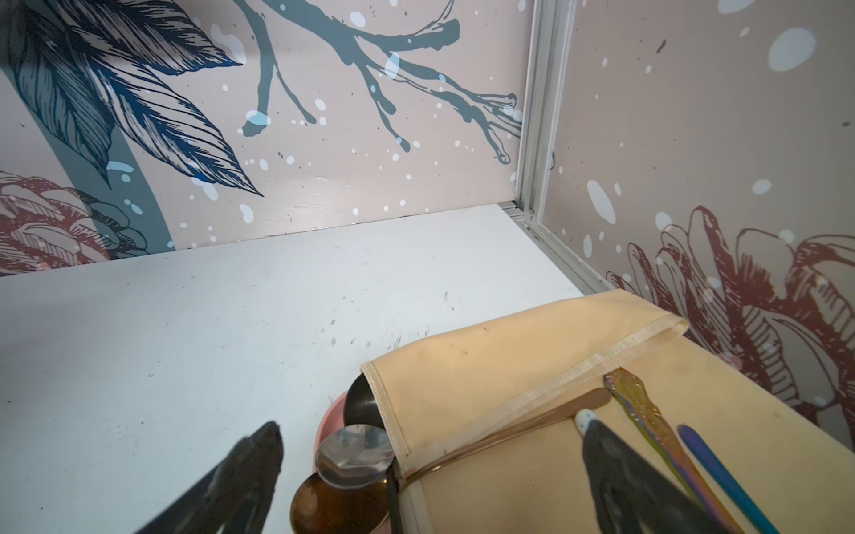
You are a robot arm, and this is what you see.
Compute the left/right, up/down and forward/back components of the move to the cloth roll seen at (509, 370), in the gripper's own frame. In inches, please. It's 2.3 in right, 3.0 in down and 4.1 in forward.
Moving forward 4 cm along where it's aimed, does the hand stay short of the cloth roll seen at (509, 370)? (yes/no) yes
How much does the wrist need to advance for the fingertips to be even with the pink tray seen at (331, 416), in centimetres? 7.5 cm from the fingertips.
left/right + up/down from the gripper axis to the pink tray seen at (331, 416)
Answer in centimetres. To line the gripper up with the pink tray seen at (331, 416) in its own frame, it should move 6.7 cm left and 8.9 cm down.
